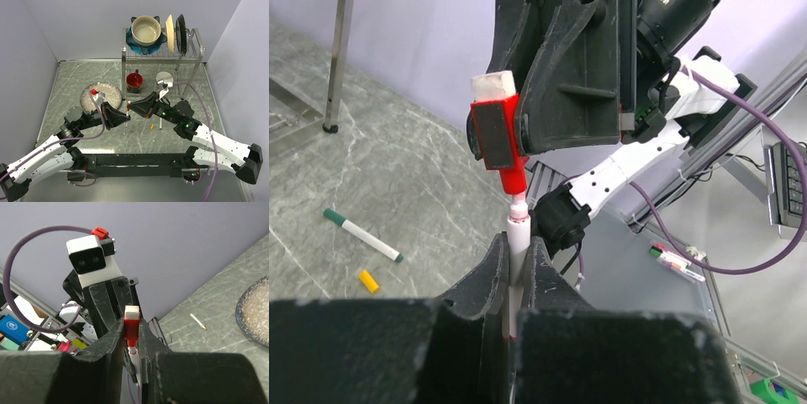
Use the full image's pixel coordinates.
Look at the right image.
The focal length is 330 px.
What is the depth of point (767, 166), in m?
0.546
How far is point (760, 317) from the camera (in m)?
1.163
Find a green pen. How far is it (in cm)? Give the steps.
Pixel: (361, 236)
Edge pixels: (324, 210), (402, 260)
Span in pixels = √((402 - 324)² + (260 - 210)²) = 93 px
Actual span ≈ 12.5 cm
Distance from the camera = focal length × actual span / span in pixels = 330 × 12.5 / 93 = 44.4 cm
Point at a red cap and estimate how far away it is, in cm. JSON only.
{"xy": [513, 175], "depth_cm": 11.3}
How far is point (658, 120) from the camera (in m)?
0.296
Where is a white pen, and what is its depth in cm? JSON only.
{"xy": [519, 230], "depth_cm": 12.4}
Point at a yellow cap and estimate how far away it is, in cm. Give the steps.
Pixel: (369, 281)
Edge pixels: (361, 271), (376, 291)
Span in pixels = √((376 - 361)² + (291 - 271)²) = 25 px
Actual span ≈ 3.3 cm
Distance from the camera = focal length × actual span / span in pixels = 330 × 3.3 / 25 = 43.6 cm
